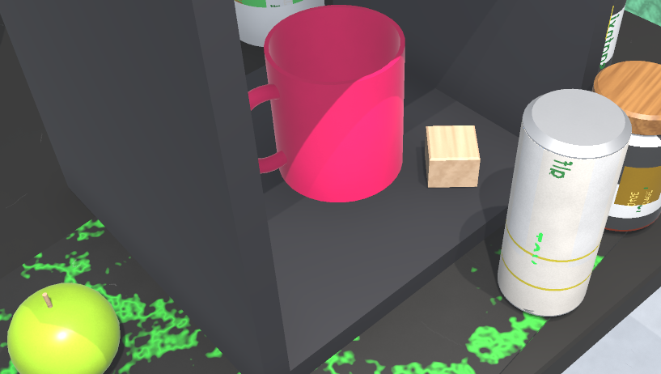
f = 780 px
camera range to the can at pixel x=561, y=198: 39 centimetres
camera proximity point x=258, y=331 vs the mug at pixel x=335, y=118: Point x=258, y=331
point x=564, y=112 depth value: 39 centimetres
the block at pixel x=451, y=156 depth estimate: 51 centimetres
distance from camera to point x=340, y=317: 45 centimetres
camera depth of point x=497, y=141: 56 centimetres
depth reading for point x=14, y=31: 46 centimetres
viewer distance to point x=350, y=162: 50 centimetres
